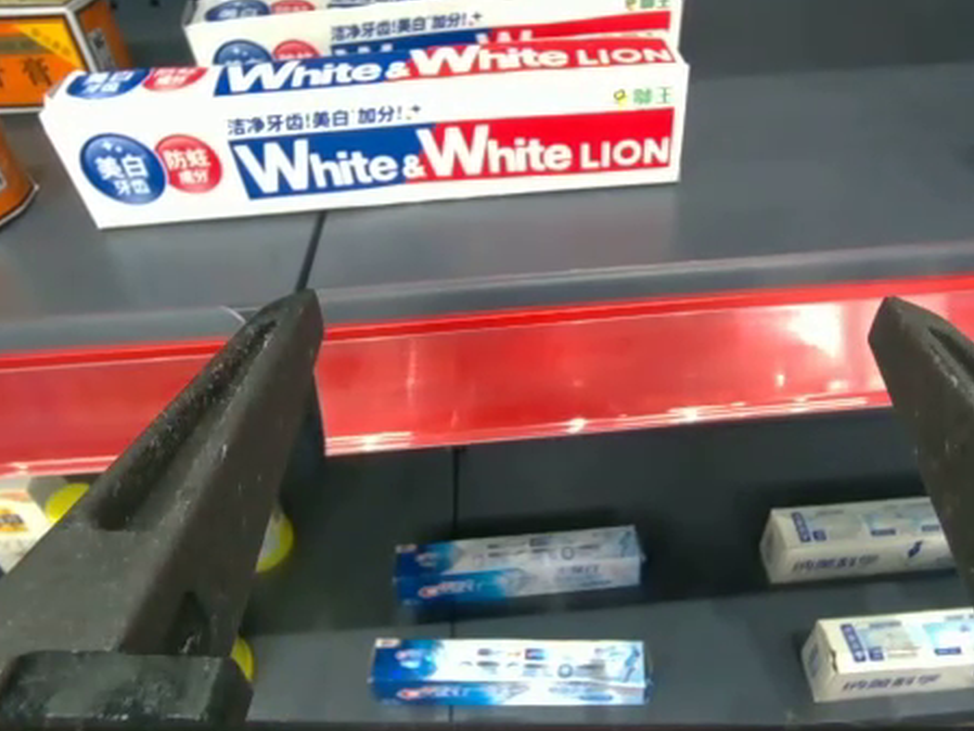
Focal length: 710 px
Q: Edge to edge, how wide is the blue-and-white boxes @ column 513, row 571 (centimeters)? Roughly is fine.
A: Roughly 5 centimeters.
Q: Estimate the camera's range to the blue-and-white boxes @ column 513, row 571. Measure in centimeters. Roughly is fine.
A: It's roughly 59 centimeters from the lens.
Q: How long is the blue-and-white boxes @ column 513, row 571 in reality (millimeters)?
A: My estimate is 205 millimeters.
